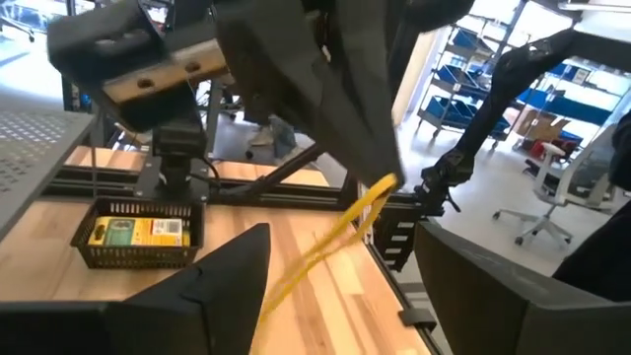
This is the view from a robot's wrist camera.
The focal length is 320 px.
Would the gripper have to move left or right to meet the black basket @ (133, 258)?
Left
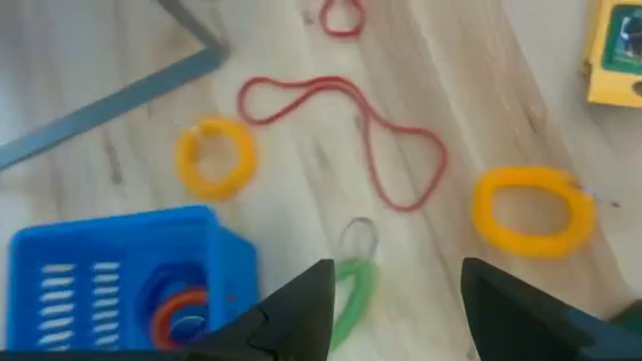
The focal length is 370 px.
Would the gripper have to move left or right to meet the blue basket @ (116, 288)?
Left
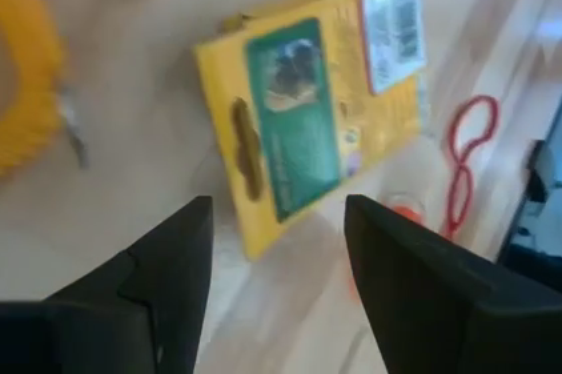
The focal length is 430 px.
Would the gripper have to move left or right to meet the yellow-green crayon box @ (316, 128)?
Right
